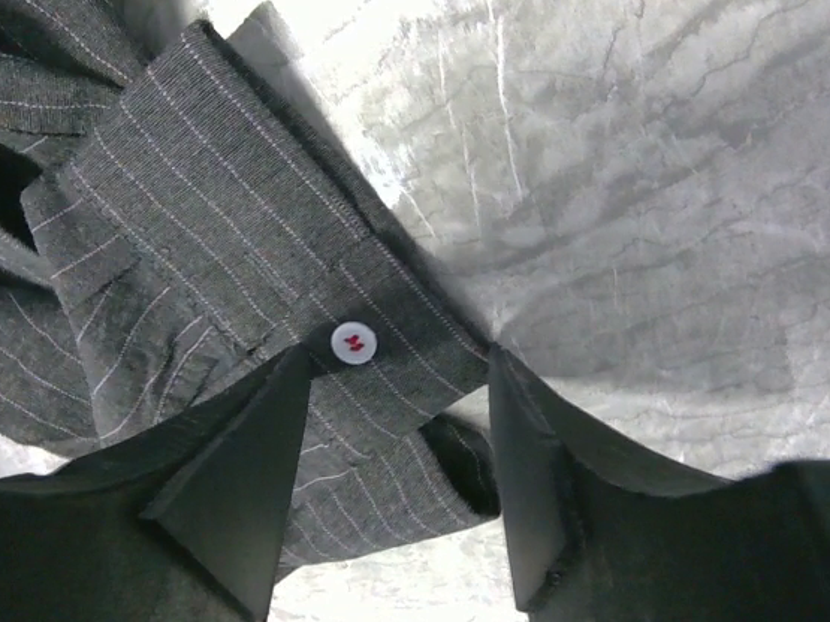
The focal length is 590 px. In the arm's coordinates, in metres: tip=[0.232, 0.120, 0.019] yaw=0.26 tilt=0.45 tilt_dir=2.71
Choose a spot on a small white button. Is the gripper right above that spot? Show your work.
Small white button: at (353, 338)
Where the gripper would land: (396, 362)
Offset right in the picture ≈ -0.010 m
Offset up in the picture ≈ 0.007 m
Picture right, in the arm's axes = (cos(yaw), sin(yaw)) = (cos(0.26), sin(0.26)) = (0.966, 0.257)
Picture up, in the arm's axes = (-sin(yaw), cos(yaw)) = (-0.257, 0.966)
Move = offset right × picture right + offset up × picture up = -0.010 × (0.966, 0.257) + 0.007 × (-0.257, 0.966) = (-0.011, 0.004) m
Target = tip + move = (0.232, 0.120) + (-0.011, 0.004) = (0.221, 0.124) m
Length of the move = √((-0.011)² + 0.004²) = 0.012 m
Lined up (within 0.02 m)? 0.012 < 0.02, so yes
